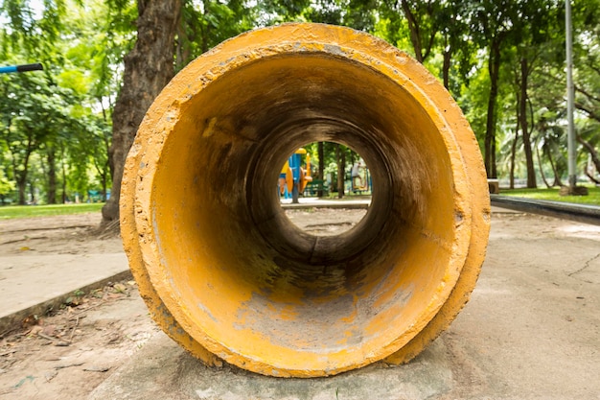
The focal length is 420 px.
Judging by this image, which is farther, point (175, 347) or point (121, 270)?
point (121, 270)

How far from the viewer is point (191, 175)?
2.46 m

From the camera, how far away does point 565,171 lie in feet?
142

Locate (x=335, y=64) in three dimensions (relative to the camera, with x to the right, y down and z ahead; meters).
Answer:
(0.17, -0.63, 1.97)

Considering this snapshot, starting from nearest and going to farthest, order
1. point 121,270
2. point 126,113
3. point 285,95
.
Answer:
point 285,95 → point 121,270 → point 126,113

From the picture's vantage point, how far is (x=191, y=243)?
7.57ft

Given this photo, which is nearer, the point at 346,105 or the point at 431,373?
the point at 431,373

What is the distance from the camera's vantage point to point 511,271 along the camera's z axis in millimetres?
4102

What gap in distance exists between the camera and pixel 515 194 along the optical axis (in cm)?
1411

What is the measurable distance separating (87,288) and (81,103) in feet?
70.6

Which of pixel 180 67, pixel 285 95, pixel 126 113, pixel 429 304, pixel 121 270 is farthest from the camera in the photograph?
pixel 180 67

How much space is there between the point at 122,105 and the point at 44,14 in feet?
12.2

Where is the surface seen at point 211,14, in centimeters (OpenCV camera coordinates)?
(-209, -435, 993)

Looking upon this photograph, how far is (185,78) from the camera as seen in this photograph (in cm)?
183

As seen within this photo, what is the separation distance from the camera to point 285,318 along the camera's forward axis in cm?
232

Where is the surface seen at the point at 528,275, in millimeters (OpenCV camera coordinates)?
(2129, 705, 3930)

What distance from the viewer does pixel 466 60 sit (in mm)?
13633

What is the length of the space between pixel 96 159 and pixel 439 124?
2937 cm

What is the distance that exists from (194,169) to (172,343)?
1.02m

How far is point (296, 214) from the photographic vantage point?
1178cm

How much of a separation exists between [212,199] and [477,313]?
6.61ft

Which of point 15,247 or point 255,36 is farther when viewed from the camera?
point 15,247

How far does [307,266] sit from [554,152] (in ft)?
133
